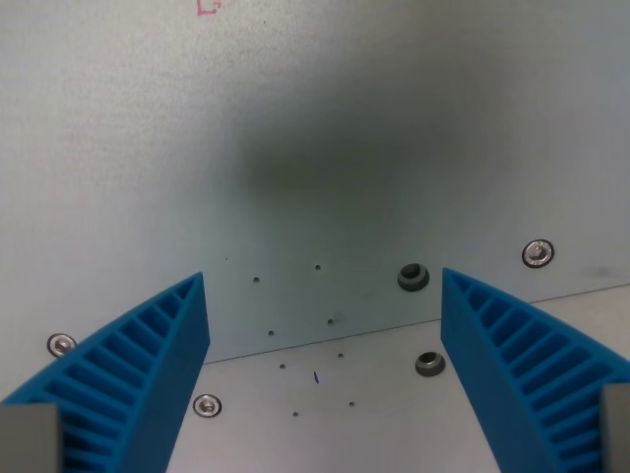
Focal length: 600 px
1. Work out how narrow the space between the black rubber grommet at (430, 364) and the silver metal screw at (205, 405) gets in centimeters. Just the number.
12.4
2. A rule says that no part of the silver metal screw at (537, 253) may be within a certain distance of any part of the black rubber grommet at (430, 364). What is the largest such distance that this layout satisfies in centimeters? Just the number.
7.5
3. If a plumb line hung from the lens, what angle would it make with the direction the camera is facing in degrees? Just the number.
23
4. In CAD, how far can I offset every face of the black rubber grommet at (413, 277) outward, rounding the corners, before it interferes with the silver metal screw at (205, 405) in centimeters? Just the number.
13.6
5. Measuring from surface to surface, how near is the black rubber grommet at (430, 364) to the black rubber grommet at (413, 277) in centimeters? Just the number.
4.4
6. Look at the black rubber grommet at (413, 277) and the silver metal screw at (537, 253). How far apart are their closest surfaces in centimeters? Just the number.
5.3
